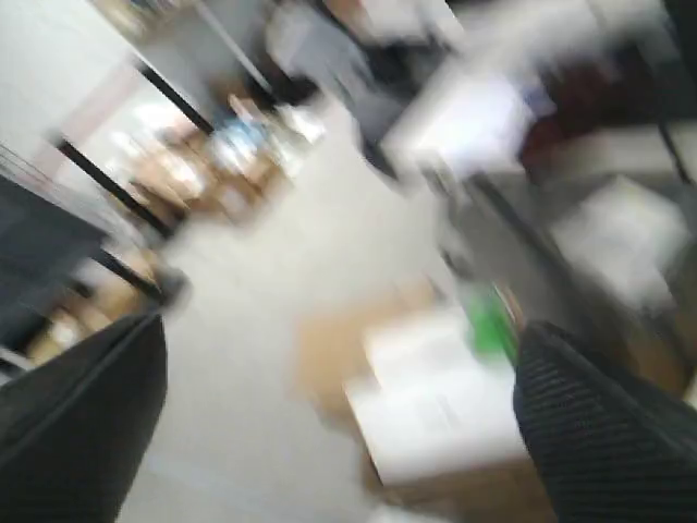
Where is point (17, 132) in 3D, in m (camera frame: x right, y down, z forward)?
(-1.751, -0.558, 2.887)

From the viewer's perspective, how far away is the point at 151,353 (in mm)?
111

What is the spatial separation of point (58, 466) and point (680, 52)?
2.075 feet

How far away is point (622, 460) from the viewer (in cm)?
8.0

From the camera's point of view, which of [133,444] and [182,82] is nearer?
[133,444]

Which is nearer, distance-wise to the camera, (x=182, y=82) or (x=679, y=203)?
(x=679, y=203)

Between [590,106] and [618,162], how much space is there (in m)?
0.081

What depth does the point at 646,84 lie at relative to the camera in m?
0.569

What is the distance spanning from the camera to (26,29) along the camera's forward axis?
9.081 ft

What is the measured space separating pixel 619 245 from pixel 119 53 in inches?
116.38

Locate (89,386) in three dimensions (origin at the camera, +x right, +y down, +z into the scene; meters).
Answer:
(-0.041, 0.024, 0.087)

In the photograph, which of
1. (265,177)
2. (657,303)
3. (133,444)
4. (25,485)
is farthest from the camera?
(265,177)

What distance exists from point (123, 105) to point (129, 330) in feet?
10.277

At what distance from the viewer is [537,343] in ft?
0.355

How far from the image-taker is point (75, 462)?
8.4 centimetres

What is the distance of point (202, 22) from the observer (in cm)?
285.8

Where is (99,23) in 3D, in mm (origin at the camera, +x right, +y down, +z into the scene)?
(-1286, -1112, 2820)

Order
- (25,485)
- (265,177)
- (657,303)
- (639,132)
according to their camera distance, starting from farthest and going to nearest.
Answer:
1. (265,177)
2. (639,132)
3. (657,303)
4. (25,485)

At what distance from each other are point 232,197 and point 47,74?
125.1cm

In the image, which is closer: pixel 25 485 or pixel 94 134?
pixel 25 485

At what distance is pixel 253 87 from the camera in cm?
300.5

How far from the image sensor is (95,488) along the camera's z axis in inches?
3.57
